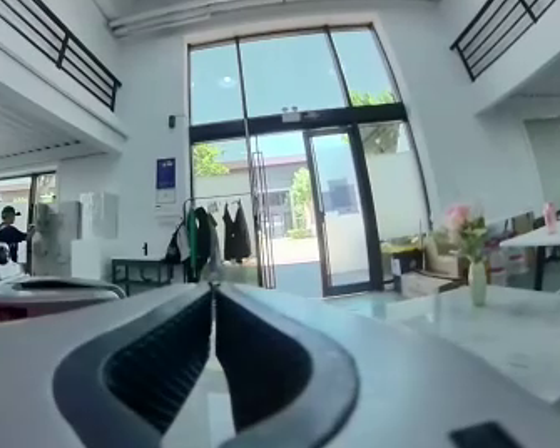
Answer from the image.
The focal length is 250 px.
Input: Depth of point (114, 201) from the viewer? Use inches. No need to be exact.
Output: I'd estimate 122 inches.
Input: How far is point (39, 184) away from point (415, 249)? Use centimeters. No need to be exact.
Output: Around 627 centimeters.
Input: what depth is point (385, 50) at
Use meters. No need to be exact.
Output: Around 3.64 meters.
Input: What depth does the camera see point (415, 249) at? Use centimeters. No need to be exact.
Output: It's 345 centimeters away.
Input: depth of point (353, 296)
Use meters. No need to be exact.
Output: It's roughly 3.54 meters from the lens.
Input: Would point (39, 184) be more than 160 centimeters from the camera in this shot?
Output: yes
